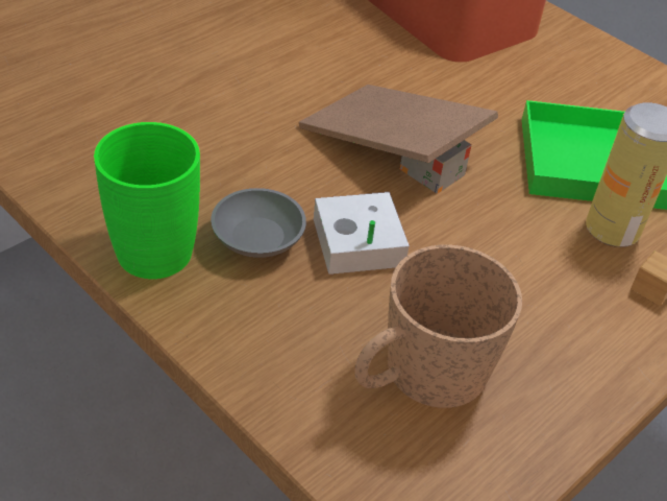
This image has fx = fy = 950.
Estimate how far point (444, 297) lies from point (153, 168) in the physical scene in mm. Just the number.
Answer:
275
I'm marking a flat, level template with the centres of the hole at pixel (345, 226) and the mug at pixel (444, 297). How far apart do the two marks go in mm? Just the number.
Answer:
154
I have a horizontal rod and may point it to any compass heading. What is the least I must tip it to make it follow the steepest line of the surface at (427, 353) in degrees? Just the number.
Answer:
86
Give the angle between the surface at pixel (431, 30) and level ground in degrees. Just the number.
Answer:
90
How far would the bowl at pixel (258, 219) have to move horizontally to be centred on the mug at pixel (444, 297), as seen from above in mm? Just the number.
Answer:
206
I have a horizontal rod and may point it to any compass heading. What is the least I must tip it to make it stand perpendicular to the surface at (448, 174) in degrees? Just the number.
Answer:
0
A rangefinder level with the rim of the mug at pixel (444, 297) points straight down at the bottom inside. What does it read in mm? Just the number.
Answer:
89
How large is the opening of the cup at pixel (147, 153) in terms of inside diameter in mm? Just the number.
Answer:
78
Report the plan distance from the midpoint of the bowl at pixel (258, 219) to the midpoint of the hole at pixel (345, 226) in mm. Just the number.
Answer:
78
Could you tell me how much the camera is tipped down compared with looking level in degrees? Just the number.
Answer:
44
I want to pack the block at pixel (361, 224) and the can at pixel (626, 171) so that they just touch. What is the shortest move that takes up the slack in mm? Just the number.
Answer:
187
